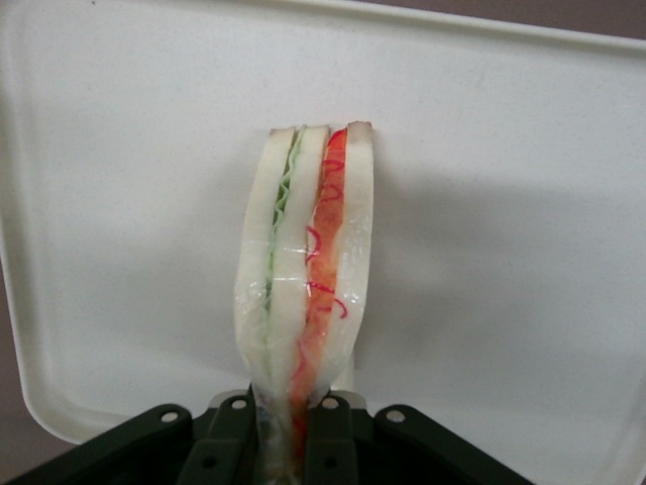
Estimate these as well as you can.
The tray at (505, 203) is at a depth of 19.3cm.
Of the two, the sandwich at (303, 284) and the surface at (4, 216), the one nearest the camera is the sandwich at (303, 284).
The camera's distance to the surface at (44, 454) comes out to 27.2cm.
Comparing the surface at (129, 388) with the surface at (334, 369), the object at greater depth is the surface at (129, 388).
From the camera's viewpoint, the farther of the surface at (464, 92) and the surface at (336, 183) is the surface at (464, 92).
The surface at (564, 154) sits 18.3cm from the camera.
